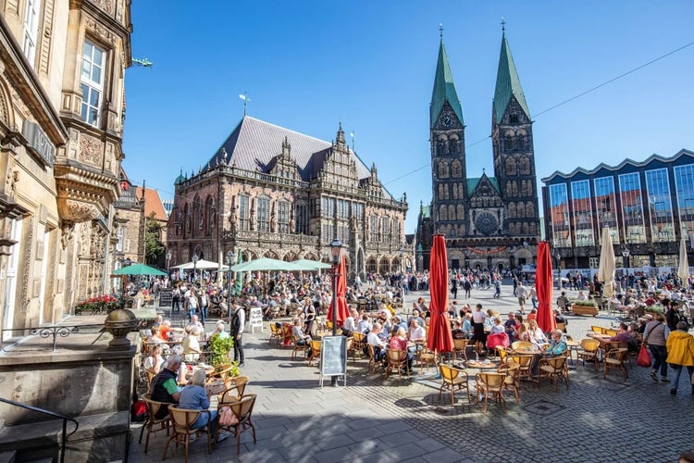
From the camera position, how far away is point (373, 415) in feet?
21.4

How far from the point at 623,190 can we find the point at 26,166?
72.5 meters

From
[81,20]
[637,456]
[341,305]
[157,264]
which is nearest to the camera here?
[637,456]

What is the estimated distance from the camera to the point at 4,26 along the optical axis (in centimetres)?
399

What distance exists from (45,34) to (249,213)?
31.3 meters

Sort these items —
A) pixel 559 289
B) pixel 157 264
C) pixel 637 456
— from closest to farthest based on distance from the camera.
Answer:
pixel 637 456 → pixel 559 289 → pixel 157 264

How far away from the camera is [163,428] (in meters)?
5.57

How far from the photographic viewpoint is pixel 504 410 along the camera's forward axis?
682 cm

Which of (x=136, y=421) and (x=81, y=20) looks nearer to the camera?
(x=136, y=421)

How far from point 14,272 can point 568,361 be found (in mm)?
12982

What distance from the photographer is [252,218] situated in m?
37.0

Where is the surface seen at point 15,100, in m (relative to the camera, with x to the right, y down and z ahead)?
(-4.38, -1.73, 4.80)

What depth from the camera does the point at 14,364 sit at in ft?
15.0

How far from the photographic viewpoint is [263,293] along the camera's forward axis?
25578 mm

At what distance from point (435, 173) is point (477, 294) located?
44.6 metres

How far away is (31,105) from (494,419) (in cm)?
888

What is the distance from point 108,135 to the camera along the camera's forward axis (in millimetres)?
8016

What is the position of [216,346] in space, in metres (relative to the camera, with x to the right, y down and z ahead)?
(-2.99, 2.65, 8.35)

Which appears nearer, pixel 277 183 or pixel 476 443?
pixel 476 443

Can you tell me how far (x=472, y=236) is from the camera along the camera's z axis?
67938 millimetres

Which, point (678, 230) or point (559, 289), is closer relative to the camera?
point (559, 289)

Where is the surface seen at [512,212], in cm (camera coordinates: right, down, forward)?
(3091, -355, 6806)

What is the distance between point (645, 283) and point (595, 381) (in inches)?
984
